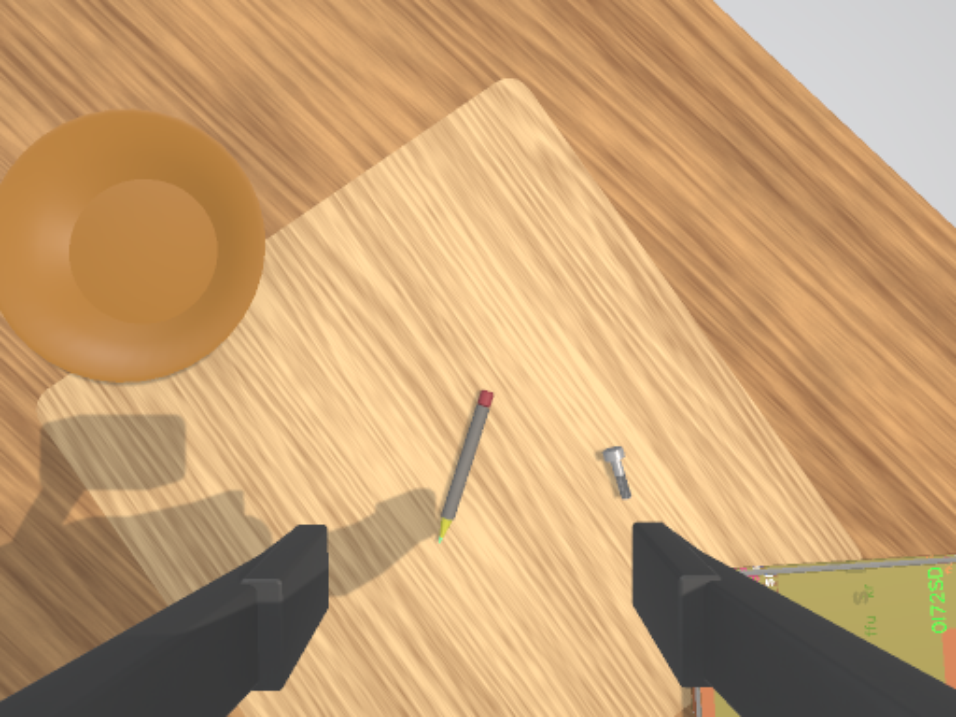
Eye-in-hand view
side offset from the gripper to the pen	left: 0.007 meters
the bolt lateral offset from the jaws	right: 0.077 meters
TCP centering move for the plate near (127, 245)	left: 0.193 meters and up: 0.118 meters
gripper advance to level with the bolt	0.134 meters
